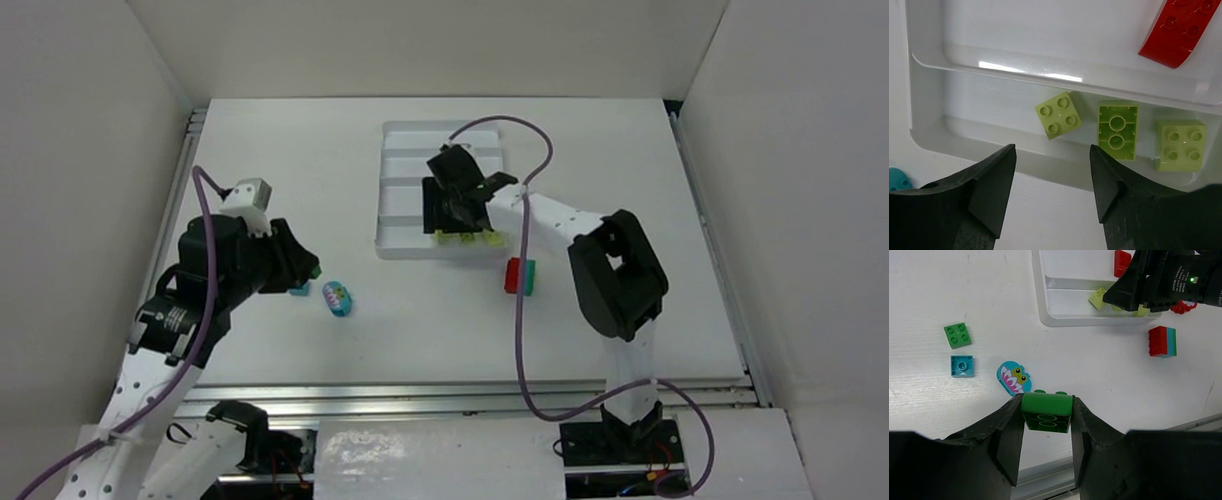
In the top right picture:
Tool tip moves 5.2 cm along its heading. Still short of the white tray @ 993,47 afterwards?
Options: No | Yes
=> Yes
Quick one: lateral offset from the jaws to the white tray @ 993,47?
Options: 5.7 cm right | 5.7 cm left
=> 5.7 cm left
